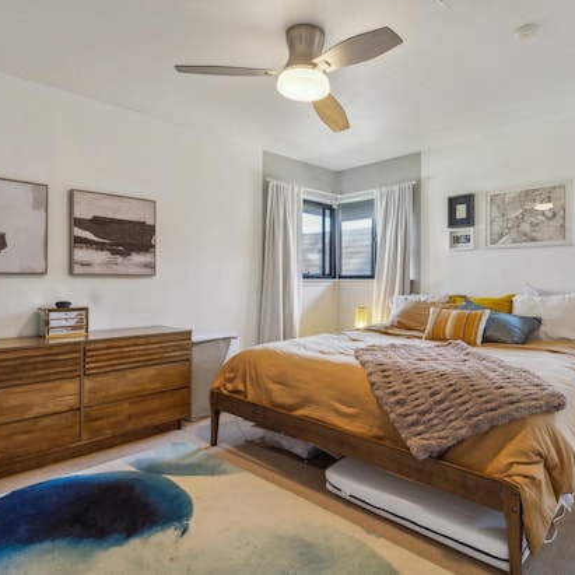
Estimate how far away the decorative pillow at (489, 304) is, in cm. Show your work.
Opposite edges: (468, 298), (513, 298)
Actual size ≈ 38.4 cm
Size in the image = 513 - 468 = 45 px
Focal length ≈ 420 px
Depth = focal length * actual size / size in the image = 420 * 38.4 / 45 = 358.4 cm
